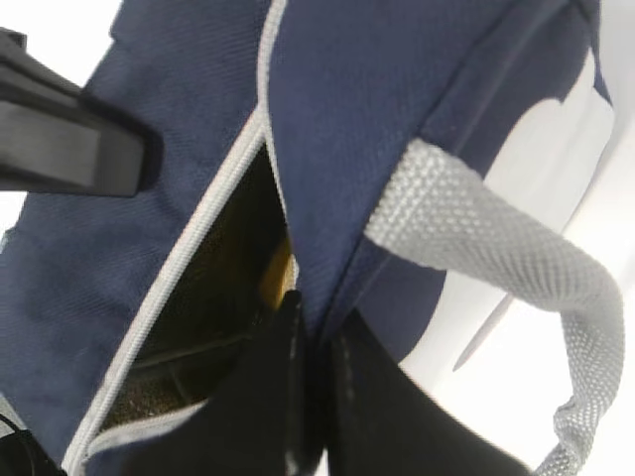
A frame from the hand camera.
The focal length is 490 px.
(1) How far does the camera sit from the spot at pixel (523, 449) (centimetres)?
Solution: 30.0
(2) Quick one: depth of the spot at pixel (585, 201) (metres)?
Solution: 0.291
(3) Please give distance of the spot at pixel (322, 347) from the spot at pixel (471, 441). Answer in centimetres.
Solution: 4.1
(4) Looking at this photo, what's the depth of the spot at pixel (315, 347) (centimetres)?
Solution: 9.4
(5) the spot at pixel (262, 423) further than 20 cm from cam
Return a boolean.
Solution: False
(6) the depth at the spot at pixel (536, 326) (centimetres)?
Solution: 29.9
